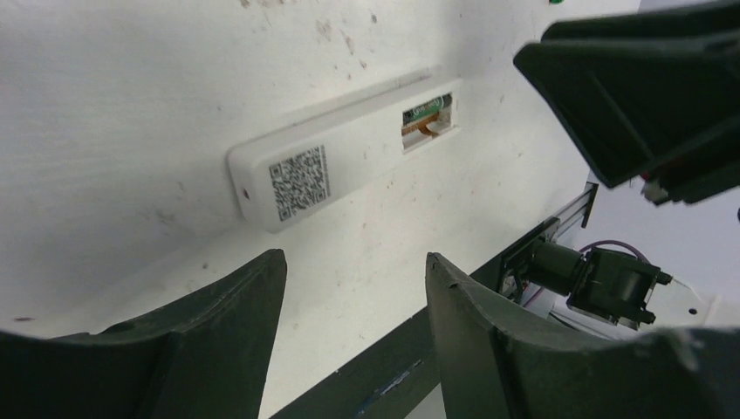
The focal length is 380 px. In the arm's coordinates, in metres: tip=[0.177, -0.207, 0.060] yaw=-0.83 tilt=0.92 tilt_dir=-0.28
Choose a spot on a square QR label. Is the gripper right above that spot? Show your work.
Square QR label: at (301, 182)
Where the gripper would land: (274, 216)
Offset right in the picture ≈ 0.002 m
Offset up in the picture ≈ 0.023 m
Picture right, in the arm's axes = (cos(yaw), sin(yaw)) = (cos(-0.83), sin(-0.83)) = (0.675, -0.738)
Picture up, in the arm's axes = (-sin(yaw), cos(yaw)) = (0.738, 0.675)
Move = offset right × picture right + offset up × picture up = 0.002 × (0.675, -0.738) + 0.023 × (0.738, 0.675) = (0.018, 0.014) m
New position = tip + move = (0.177, -0.207) + (0.018, 0.014) = (0.195, -0.193) m
Distance to move = √(0.018² + 0.014²) = 0.023 m
Lined up (within 0.02 m)? 0.023 ≥ 0.02, so no
